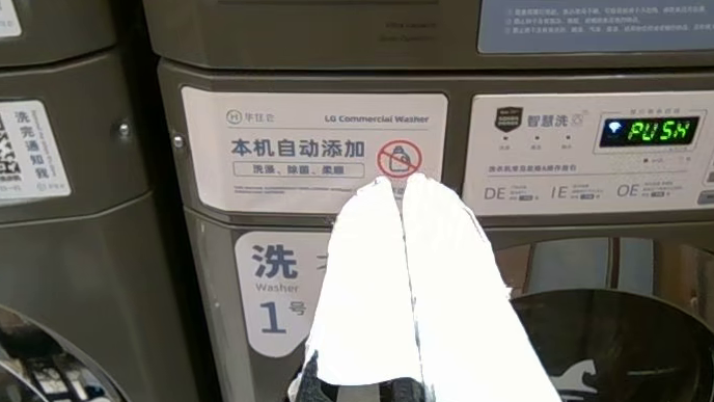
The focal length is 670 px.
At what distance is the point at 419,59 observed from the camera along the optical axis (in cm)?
45.0

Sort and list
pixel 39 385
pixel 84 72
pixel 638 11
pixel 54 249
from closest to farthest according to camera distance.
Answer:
pixel 638 11 < pixel 84 72 < pixel 54 249 < pixel 39 385

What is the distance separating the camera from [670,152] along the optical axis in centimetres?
49.6

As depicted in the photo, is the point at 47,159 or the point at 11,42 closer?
the point at 11,42

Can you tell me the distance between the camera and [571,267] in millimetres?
569

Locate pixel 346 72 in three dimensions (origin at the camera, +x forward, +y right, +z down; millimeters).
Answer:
(460, -8, -87)

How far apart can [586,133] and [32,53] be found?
15.42 inches

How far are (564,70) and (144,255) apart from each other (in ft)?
1.246

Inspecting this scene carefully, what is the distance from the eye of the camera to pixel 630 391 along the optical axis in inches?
27.42

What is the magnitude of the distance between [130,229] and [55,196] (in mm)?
67

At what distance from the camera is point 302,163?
1.644 ft

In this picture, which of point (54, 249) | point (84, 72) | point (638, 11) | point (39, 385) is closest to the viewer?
point (638, 11)

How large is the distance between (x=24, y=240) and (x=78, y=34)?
0.613ft

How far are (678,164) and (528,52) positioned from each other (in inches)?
6.13

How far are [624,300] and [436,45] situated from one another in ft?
1.039

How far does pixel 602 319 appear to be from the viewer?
2.050 feet

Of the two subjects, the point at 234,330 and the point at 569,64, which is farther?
the point at 234,330

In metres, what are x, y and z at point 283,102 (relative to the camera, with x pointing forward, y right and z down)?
(0.473, -0.051, -0.069)

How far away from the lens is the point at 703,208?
0.532m

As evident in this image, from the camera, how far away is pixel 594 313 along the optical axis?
619 millimetres

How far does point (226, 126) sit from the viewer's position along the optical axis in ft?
1.596

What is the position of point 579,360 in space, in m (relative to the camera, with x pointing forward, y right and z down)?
(0.658, 0.218, 0.157)

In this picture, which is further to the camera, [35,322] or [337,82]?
[35,322]
